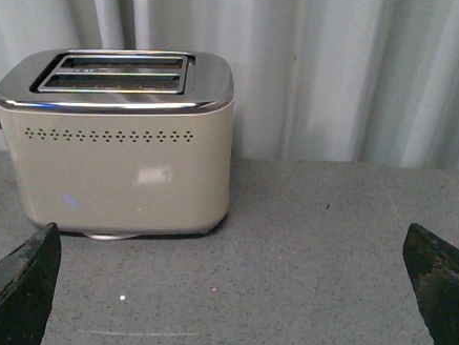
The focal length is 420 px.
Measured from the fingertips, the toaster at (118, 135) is 12.7 inches away.
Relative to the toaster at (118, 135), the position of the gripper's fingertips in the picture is lower.
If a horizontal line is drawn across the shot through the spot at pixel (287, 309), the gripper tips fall above it.
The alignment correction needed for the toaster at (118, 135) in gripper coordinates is 3.1 inches to the left and 5.2 inches down.
